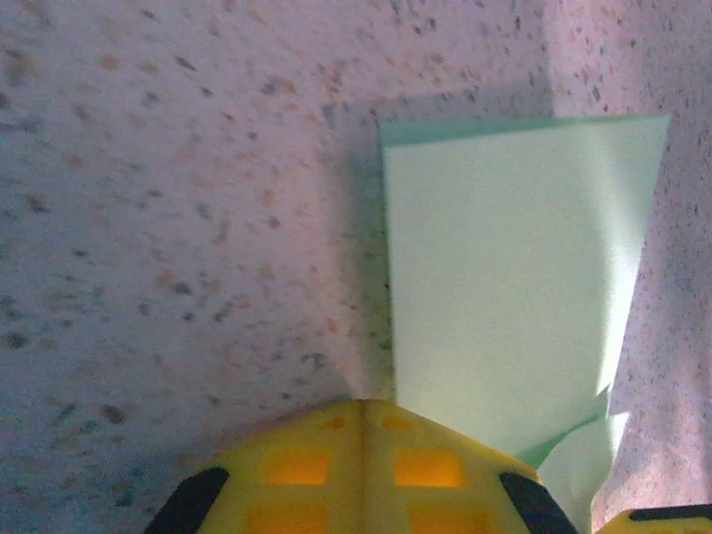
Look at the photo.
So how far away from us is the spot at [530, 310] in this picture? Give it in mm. 124
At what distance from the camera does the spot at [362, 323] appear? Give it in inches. 3.6
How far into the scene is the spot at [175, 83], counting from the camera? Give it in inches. 2.5
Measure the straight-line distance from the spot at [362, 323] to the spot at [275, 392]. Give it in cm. 2.3
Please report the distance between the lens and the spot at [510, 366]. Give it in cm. 12.4
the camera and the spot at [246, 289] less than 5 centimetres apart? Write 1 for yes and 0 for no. 0
